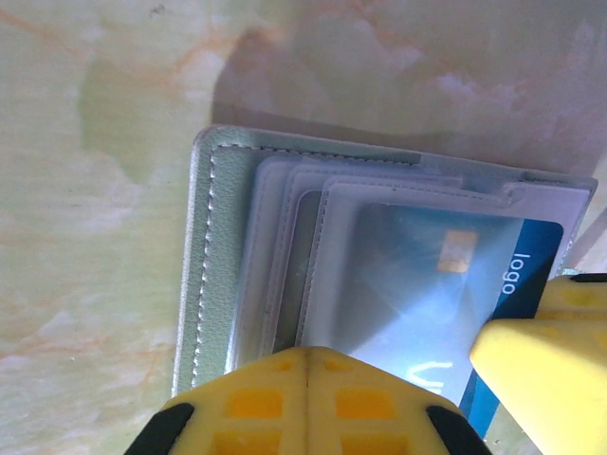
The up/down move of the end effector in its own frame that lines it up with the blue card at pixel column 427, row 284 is 0.9 cm up.
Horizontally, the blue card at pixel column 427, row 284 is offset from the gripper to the right.
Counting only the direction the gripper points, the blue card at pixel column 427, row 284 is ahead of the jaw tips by 1.3 cm.
